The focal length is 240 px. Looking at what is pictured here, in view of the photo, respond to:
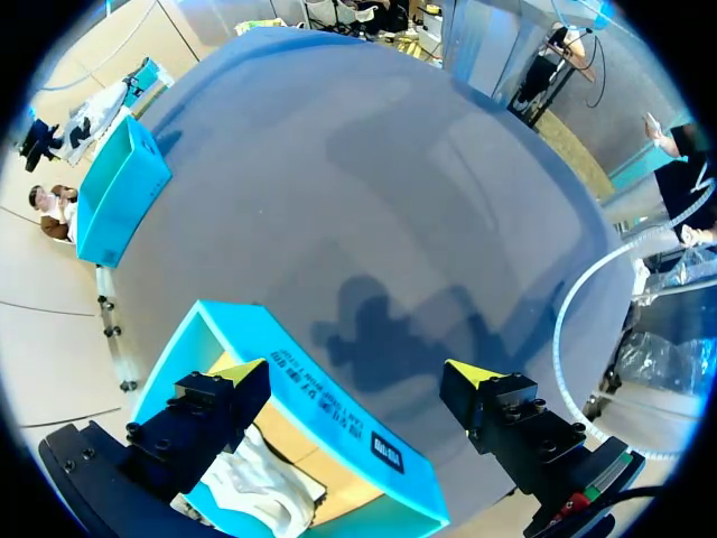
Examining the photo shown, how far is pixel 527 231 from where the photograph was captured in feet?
1.051

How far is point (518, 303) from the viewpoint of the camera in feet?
1.000

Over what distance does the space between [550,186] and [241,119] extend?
0.672 metres

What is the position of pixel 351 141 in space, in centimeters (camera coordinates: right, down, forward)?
(-1.0, -23.1, 36.7)

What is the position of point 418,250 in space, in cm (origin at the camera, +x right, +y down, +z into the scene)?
(8.8, -3.4, 32.9)

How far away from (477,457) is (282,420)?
0.326 meters

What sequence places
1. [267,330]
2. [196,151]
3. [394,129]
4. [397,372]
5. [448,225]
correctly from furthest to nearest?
[196,151], [394,129], [448,225], [397,372], [267,330]

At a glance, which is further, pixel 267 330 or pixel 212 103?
pixel 212 103

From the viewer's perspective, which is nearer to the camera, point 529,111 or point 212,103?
point 212,103

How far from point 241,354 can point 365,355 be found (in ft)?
0.569

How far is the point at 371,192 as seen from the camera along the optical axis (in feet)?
1.142

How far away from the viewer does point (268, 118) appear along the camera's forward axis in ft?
1.294

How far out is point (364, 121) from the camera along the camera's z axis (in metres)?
0.372

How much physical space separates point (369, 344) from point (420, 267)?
0.423 ft

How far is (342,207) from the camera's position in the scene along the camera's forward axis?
34.7 centimetres

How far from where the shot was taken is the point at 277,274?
33.9cm

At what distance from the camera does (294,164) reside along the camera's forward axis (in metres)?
0.368

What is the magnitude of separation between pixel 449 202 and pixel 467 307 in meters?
0.162

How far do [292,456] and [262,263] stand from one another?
1.039ft

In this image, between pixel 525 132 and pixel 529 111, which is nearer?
pixel 525 132

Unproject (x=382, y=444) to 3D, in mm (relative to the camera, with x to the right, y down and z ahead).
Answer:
(31, 208, 235)

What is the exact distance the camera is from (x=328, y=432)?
0.186 metres

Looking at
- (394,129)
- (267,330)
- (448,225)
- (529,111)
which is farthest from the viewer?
(529,111)
